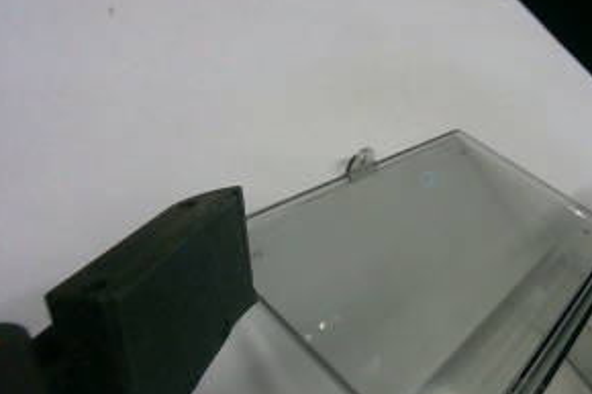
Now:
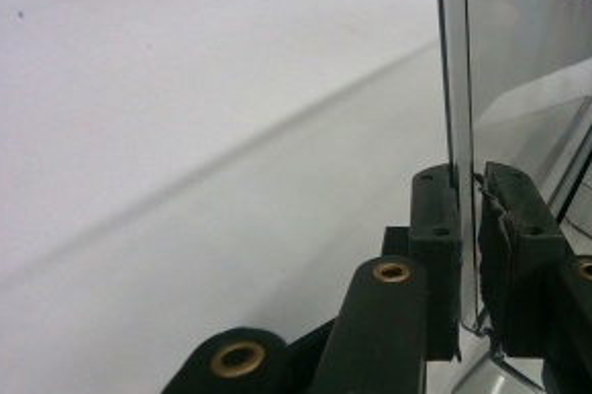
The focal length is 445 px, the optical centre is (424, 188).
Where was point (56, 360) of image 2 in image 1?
hidden
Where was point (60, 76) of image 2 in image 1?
[129, 83]
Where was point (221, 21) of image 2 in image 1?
[287, 57]
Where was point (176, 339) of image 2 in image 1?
hidden
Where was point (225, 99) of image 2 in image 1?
[273, 140]
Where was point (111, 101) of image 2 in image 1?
[169, 119]
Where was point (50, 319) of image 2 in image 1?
hidden
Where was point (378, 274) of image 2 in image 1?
on the gripper
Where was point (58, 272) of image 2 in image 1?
hidden
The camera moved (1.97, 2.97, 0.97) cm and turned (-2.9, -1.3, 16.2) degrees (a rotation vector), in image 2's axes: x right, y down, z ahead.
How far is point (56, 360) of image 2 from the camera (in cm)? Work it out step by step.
Match in image 1: hidden, so can't triangulate
Estimated depth: about 12.4 cm
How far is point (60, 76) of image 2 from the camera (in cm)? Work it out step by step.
Match in image 1: (129, 83)
Lens distortion: small
With the camera's turn undone = (129, 83) rotated by (2.9, 1.3, -16.2) degrees = (120, 146)
Shift in y = 146 - 76 = 70 px
Pixels from centre = 146 - 188 = -42 px
Depth = (focal length * move down - pixels from centre * move ahead) / shift = (445 * 2.97 - (-42) * 0.97) / 70 = (1321.65 - (-40.74)) / 70 = 1362.39 / 70 = 19.5 cm
